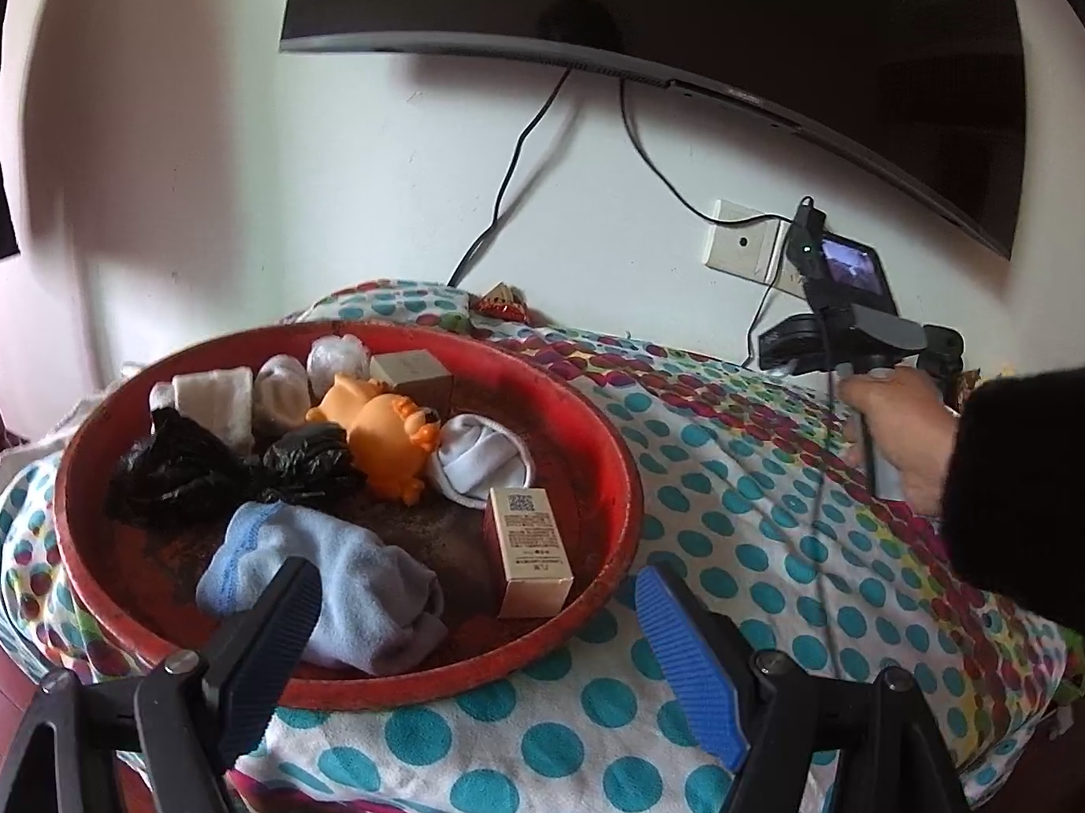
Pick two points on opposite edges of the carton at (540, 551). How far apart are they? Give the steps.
True size ≈ 2.9 cm
Endpoints: (500, 555), (565, 549)
Apparent size = √((565 − 500)² + (555 − 549)²) = 65 px
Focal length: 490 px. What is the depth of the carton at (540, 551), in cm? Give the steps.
Distance = focal length × true size ÷ apparent size = 490 × 2.9 ÷ 65 = 21.9 cm
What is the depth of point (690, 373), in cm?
51.8
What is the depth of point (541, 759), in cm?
15.1
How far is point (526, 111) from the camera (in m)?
0.47
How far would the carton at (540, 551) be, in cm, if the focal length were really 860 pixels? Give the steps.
Distance = focal length × true size ÷ apparent size = 860 × 2.9 ÷ 65 = 38.4 cm
